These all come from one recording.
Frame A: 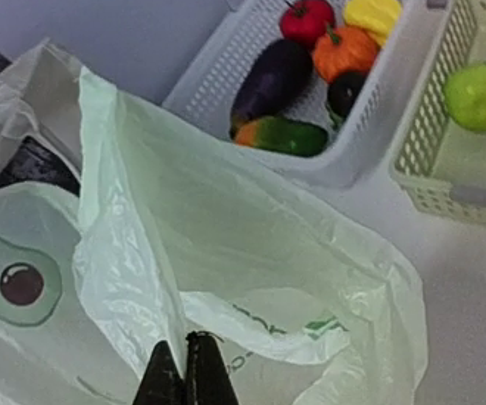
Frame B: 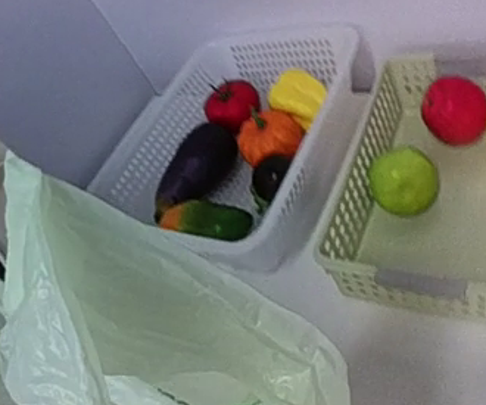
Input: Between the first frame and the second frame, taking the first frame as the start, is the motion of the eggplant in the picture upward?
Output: No.
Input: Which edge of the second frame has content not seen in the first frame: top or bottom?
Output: Top.
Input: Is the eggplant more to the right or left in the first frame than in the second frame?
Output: Right.
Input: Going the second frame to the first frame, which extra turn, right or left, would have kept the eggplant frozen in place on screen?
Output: Right.
